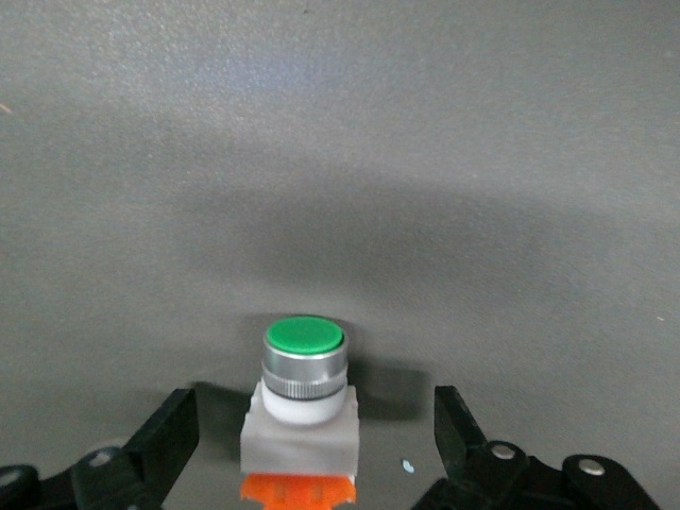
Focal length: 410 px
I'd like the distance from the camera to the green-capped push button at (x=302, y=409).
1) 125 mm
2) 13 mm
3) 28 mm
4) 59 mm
1)
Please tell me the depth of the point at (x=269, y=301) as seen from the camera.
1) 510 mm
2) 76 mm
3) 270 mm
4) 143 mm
4)
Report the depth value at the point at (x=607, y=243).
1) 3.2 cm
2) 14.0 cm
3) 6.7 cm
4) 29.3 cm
2)
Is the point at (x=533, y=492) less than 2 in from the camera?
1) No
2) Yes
1)
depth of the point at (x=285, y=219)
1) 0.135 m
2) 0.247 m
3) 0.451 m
1)
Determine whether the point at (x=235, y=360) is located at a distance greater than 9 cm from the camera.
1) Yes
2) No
1)
